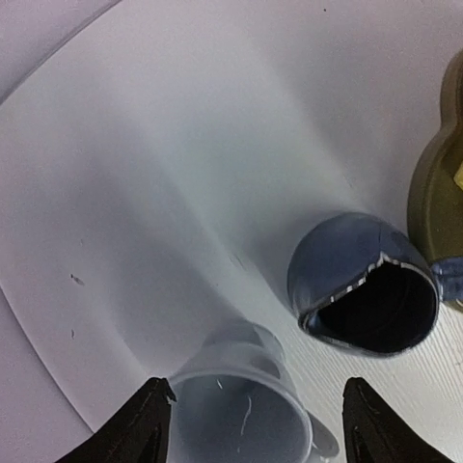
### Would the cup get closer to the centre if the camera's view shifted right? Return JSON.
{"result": "yes"}

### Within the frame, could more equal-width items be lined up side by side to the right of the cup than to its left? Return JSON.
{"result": "no"}

